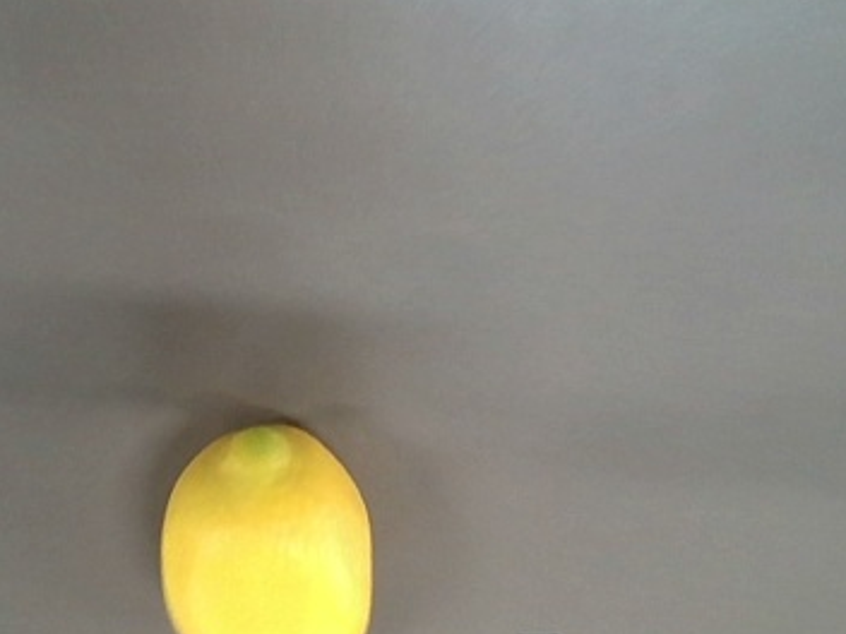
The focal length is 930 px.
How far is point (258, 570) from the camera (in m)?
0.258
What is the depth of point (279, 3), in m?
0.257
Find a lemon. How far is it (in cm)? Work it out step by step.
Position in the image: (267, 539)
Opposite edges: (162, 566), (371, 566)
Size in the image = 371 - 162 = 209 px
Physical size ≈ 6.0 cm
Distance = focal length · physical size / size in the image = 930 · 6.0 / 209 = 26.7 cm
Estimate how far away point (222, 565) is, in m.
0.258
